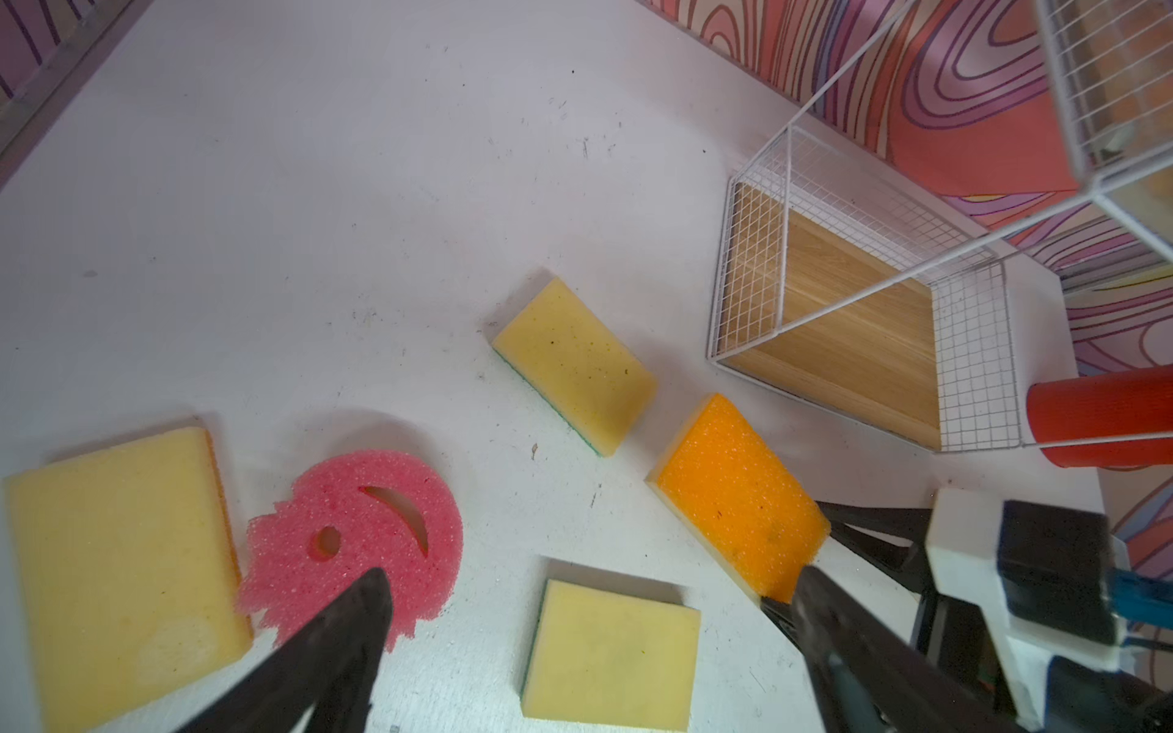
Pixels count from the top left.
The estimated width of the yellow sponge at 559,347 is 0.07 meters.
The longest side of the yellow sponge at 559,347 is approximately 0.11 meters.
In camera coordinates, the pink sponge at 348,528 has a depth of 0.21 meters.
